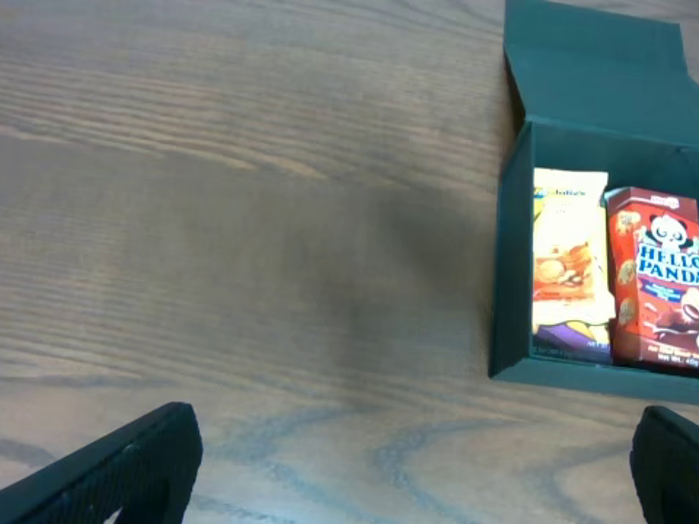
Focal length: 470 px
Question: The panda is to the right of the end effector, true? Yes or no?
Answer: yes

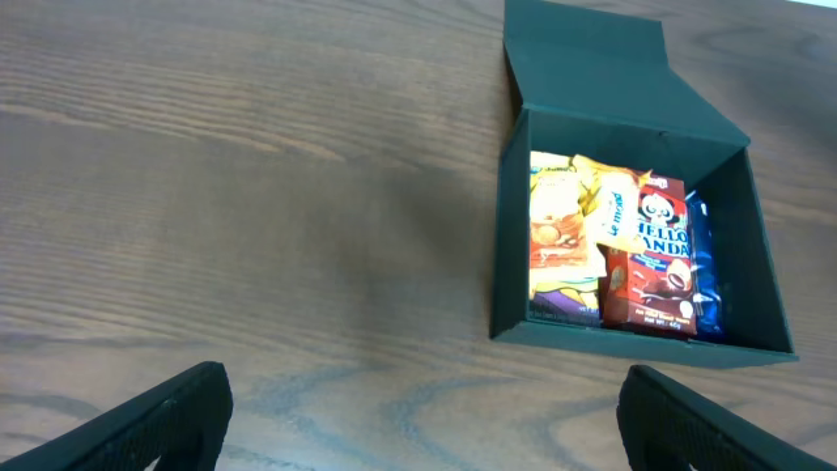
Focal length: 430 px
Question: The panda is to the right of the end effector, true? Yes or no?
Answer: yes

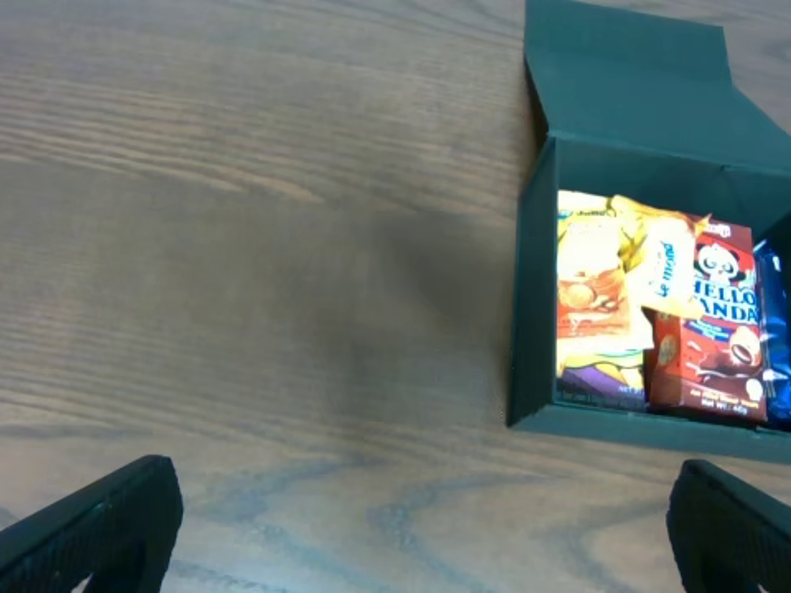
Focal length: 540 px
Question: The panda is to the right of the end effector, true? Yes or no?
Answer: yes

